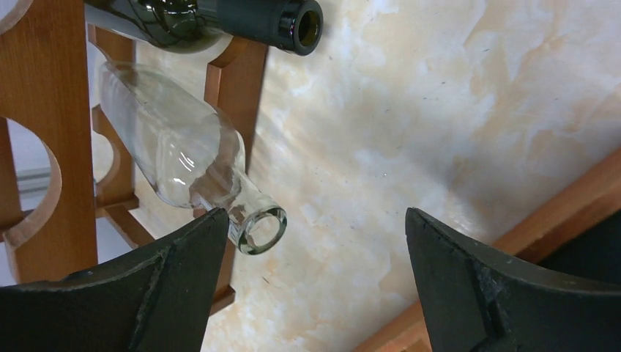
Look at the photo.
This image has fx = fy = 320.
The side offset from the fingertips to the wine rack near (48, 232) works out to 14 centimetres to the left.
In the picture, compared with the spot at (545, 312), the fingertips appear higher.
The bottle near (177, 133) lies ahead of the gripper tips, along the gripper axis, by 6 centimetres.
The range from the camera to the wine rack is 16 centimetres.
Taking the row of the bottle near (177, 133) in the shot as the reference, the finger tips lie below it.
